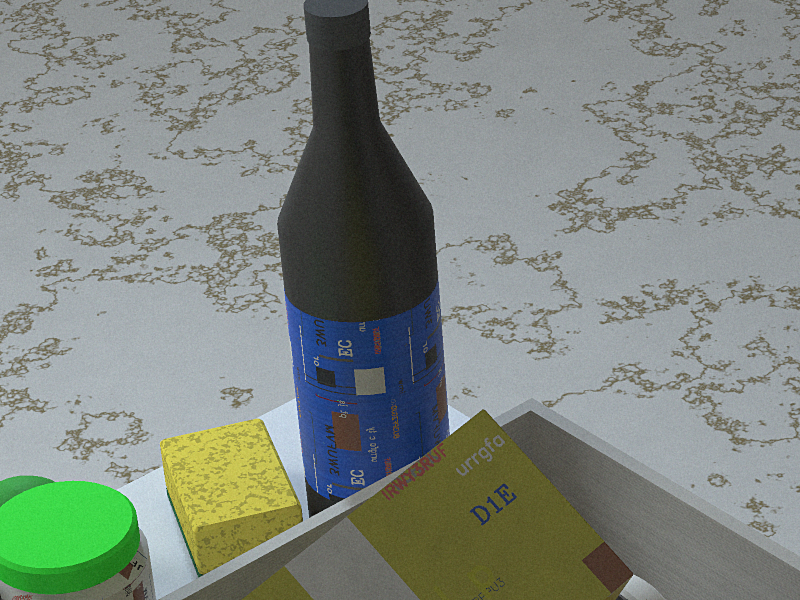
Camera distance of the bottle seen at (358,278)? 1.27 m
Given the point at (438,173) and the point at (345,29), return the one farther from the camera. The point at (438,173)
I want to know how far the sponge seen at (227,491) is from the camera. 1.37 m
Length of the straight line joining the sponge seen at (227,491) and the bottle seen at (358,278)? 0.16 m
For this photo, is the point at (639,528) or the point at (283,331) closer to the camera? The point at (639,528)
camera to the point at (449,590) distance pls 1.12 m
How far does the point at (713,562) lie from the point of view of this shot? 1.27 m
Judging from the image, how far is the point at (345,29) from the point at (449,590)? 0.27 m
